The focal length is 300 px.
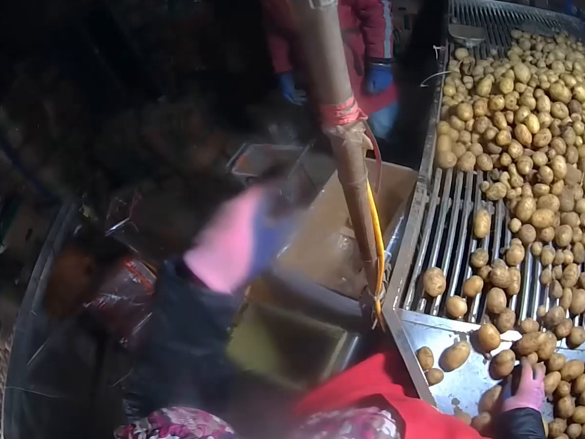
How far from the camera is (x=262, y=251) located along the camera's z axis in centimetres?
29.6

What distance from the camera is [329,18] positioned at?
0.172 metres

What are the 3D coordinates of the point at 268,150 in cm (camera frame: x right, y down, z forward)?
(-10.0, -28.0, 120.2)

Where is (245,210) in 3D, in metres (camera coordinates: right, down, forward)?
(-0.048, -0.009, 0.302)

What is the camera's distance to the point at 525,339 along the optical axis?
18.26 inches

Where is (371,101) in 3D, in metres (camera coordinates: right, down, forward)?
(0.346, -0.524, 1.227)

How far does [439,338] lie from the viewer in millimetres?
562

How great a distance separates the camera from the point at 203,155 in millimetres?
2308

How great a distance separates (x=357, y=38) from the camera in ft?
3.410

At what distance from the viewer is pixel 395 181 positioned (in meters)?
0.873

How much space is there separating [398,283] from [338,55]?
52.4cm

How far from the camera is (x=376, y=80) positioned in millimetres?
1126

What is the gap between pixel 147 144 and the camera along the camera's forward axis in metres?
2.407
